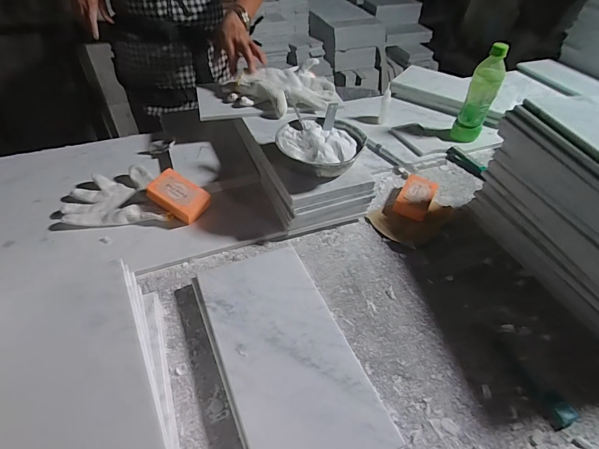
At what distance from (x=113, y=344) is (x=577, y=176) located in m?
0.615

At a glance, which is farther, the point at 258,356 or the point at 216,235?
the point at 216,235

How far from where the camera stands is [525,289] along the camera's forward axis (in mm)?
578

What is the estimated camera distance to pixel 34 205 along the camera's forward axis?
0.640m

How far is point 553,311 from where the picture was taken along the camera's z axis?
21.40 inches

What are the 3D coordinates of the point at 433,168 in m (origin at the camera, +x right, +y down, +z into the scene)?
(0.295, -0.124, 0.814)

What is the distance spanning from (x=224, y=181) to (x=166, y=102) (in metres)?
0.504

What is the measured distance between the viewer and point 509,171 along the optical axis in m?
0.622

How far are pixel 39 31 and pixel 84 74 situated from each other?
186 mm

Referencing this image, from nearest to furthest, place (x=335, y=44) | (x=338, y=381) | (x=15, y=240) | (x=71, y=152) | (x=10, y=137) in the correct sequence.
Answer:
(x=338, y=381) → (x=15, y=240) → (x=71, y=152) → (x=10, y=137) → (x=335, y=44)

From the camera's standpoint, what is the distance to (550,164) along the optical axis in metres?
0.544

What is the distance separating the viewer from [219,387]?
43.4 centimetres

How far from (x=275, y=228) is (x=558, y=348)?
0.442 m

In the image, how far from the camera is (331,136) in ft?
2.080

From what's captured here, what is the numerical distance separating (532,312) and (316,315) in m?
0.325

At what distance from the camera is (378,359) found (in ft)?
1.580

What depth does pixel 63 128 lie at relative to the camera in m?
1.609

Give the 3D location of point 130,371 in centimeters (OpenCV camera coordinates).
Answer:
(-16.5, 14.4, 35.9)

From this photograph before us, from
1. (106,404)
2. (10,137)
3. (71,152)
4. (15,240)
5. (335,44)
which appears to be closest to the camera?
(106,404)

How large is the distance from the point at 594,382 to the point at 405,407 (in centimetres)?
25.6

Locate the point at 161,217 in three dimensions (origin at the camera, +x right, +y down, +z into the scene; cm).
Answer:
(-23.2, -1.2, 61.8)

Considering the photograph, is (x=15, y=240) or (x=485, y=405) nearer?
(x=485, y=405)
